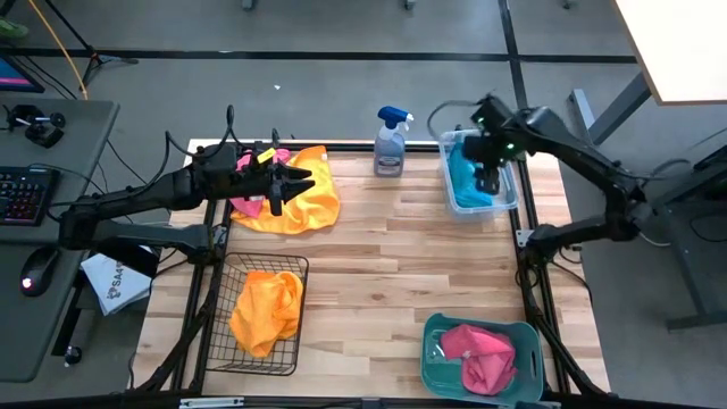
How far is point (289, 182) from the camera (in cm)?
73.3
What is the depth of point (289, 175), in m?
0.791
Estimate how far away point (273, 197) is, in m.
0.676
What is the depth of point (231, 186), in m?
0.712
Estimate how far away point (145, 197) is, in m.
0.689
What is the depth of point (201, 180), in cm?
68.0
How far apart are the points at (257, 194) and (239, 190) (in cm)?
3.8
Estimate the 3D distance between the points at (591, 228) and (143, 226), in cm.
98.3
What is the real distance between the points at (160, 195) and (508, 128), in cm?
68.3
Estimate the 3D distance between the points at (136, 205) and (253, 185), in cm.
21.8
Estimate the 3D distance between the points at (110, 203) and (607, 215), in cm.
93.3
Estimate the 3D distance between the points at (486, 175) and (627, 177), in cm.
26.7
